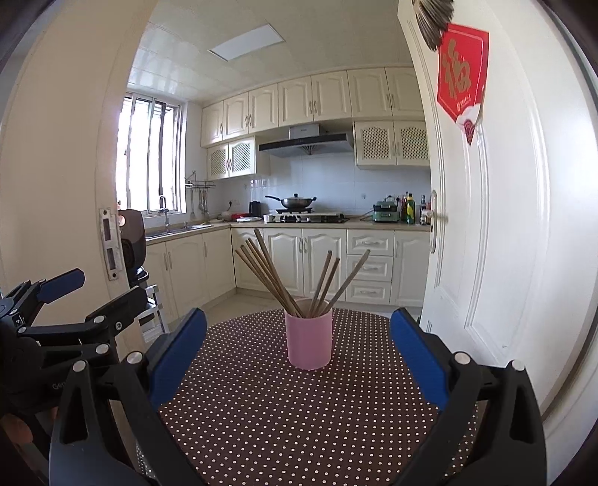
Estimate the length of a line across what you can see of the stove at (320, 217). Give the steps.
True size ≈ 71.3 cm
Edges: (274, 217), (345, 218)
Apparent size = sqrt((345 - 274)^2 + (218 - 217)^2) = 71 px
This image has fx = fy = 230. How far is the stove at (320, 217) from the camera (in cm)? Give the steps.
Distance = focal length * true size / apparent size = 230 * 71.3 / 71 = 231.0 cm
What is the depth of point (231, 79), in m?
1.878
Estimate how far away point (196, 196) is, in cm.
255.0
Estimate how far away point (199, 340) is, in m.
0.101
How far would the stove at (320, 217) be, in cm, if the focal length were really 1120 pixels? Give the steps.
Distance = focal length * true size / apparent size = 1120 * 71.3 / 71 = 1124.7 cm
